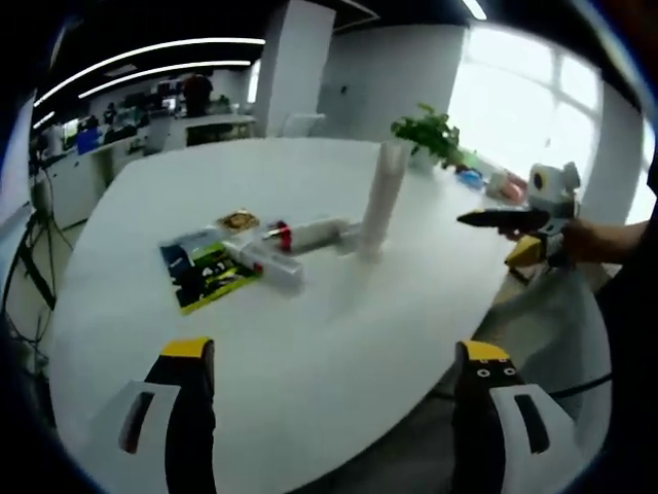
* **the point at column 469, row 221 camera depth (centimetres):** 27.9
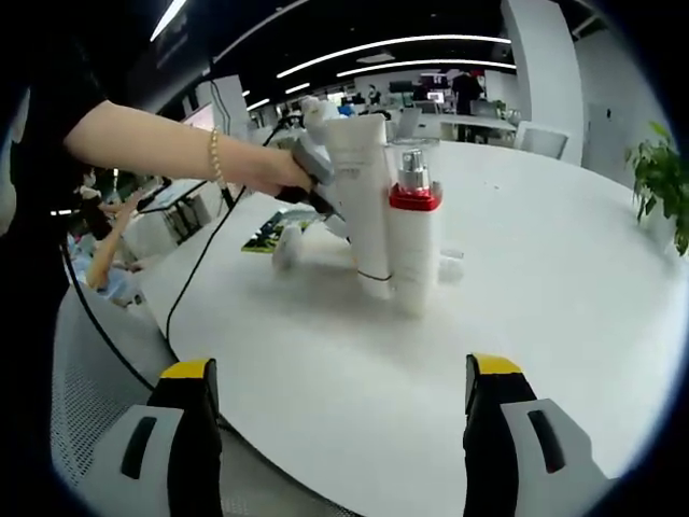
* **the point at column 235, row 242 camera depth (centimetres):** 45.5
